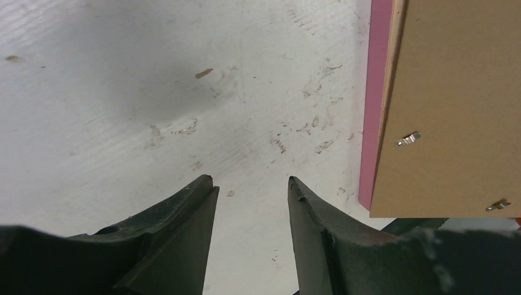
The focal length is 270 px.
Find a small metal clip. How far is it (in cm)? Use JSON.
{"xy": [409, 139], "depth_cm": 25.7}
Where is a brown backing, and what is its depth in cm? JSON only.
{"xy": [447, 174], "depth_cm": 28.8}
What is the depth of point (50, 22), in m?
0.13
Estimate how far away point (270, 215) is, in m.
0.28
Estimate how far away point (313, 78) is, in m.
0.22
